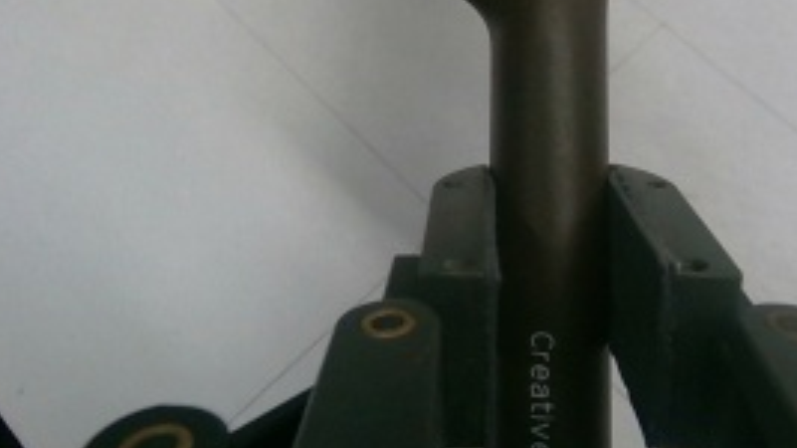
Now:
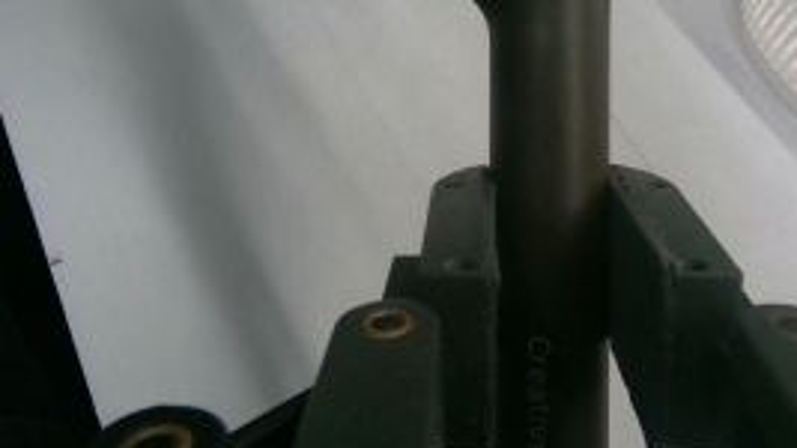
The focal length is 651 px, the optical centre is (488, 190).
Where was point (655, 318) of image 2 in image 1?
on the gripper
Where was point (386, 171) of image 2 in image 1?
out of view
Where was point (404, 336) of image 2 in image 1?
on the gripper
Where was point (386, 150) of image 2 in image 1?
out of view
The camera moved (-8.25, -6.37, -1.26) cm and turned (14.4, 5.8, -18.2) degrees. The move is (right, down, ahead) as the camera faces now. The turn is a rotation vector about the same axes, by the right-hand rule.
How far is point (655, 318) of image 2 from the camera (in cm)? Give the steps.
Same point in image 1: it moves with the camera, so can't triangulate
Depth ~ 7.6 cm
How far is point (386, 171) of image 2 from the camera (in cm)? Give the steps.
Same point in image 1: out of view, so can't triangulate
Depth ~ 22.6 cm
